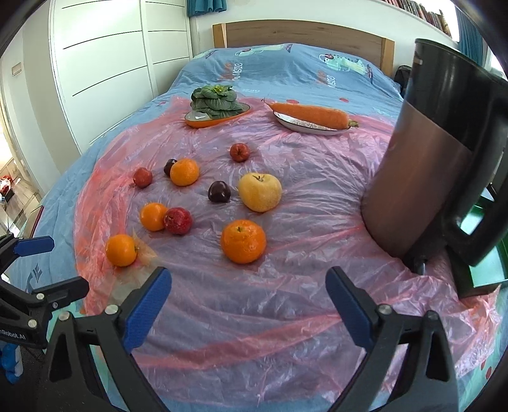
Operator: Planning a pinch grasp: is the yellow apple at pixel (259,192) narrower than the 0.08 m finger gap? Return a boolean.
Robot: true
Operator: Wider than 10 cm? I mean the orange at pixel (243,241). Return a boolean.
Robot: false
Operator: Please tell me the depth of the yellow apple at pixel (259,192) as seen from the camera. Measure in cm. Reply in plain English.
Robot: From the lens, the yellow apple at pixel (259,192) is about 22 cm away.
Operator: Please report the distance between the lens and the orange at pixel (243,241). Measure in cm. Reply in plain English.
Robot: In this image, the depth of the orange at pixel (243,241) is roughly 18 cm.
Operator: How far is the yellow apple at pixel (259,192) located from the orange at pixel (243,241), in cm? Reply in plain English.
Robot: A straight line from the yellow apple at pixel (259,192) to the orange at pixel (243,241) would be 7 cm long.
